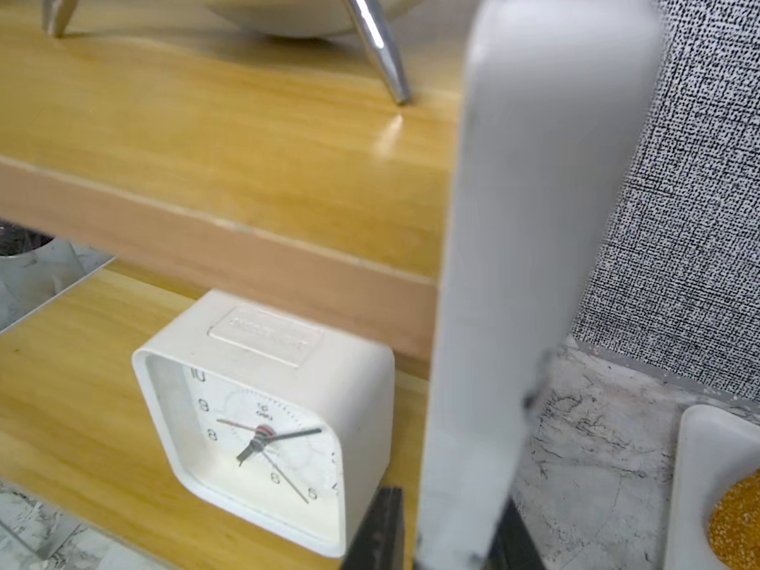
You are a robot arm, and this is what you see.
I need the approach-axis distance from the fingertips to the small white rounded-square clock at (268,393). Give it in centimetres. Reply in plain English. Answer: In the gripper's forward direction, the gap from the tips to the small white rounded-square clock at (268,393) measures 4.1 centimetres.
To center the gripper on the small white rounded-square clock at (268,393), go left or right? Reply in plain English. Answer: To grasp the small white rounded-square clock at (268,393), the jaws have to slide left.
